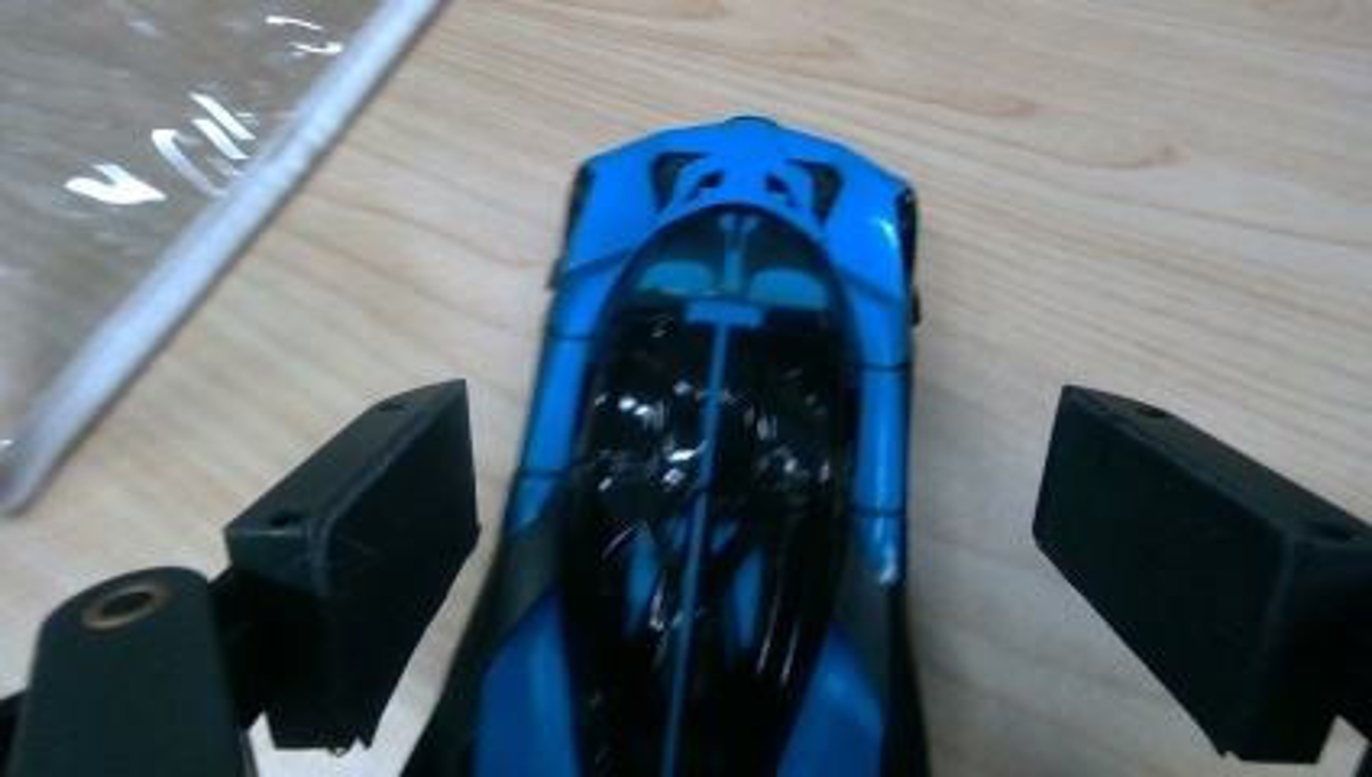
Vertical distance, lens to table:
13 cm
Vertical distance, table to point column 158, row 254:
0 cm
